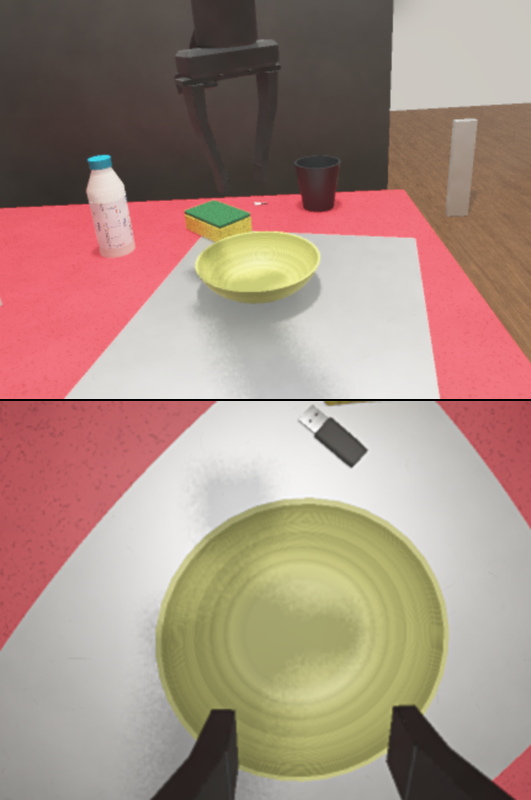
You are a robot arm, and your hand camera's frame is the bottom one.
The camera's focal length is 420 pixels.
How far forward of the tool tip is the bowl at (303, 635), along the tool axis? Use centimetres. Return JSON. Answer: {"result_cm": 12.9}
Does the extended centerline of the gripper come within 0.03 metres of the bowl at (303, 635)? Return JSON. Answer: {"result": true}
